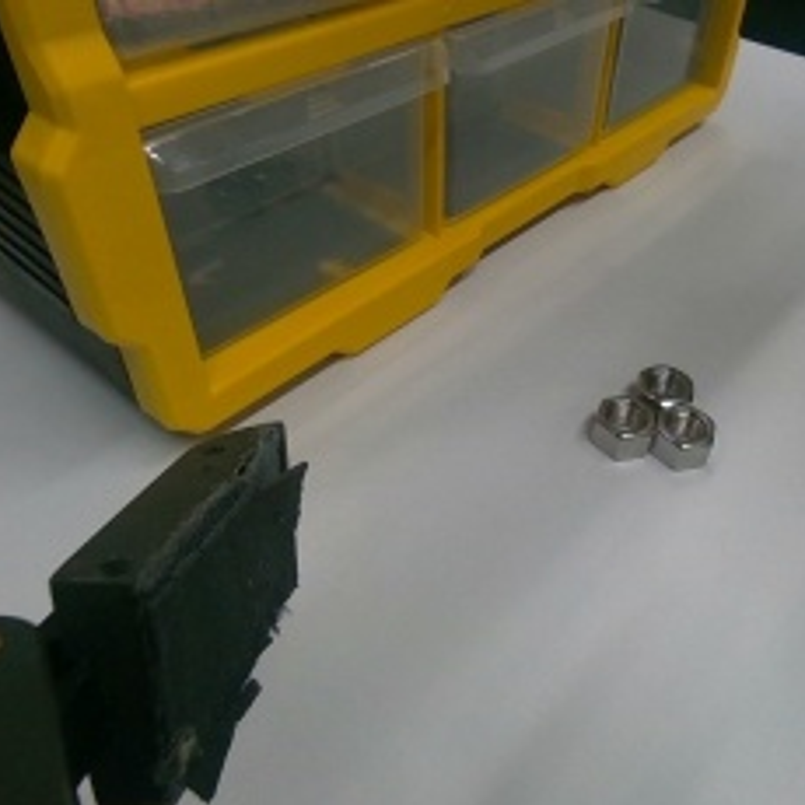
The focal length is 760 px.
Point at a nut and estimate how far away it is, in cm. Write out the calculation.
Position in the image: (621, 428)
Opposite edges: (597, 417), (650, 443)
Apparent size = sqrt((650 - 597)**2 + (443 - 417)**2) = 59 px
Real size ~ 2.1 cm
Depth = focal length * real size / apparent size = 760 * 2.1 / 59 = 27.1 cm
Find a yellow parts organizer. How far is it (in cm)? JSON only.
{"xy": [278, 173], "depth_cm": 24.2}
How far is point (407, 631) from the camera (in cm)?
21.9
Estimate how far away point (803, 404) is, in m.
0.301
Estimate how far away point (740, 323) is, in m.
0.334
